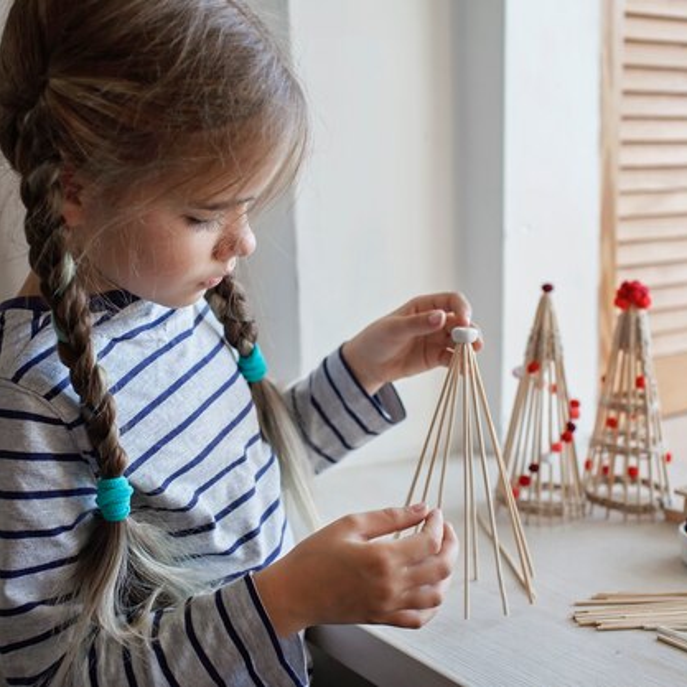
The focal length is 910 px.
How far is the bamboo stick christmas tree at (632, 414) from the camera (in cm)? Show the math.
Endpoints: (627, 279), (626, 516)
Physical span ~ 24.8 cm
Span in the image = sqrt((627 - 626)**2 + (516 - 279)**2) = 237 px
Depth = focal length * physical span / span in the image = 910 * 24.8 / 237 = 95.2 cm
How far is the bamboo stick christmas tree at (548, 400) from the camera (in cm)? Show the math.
Endpoints: (542, 284), (552, 518)
Physical span ~ 24.3 cm
Span in the image = sqrt((552 - 542)**2 + (518 - 284)**2) = 234 px
Depth = focal length * physical span / span in the image = 910 * 24.3 / 234 = 94.5 cm
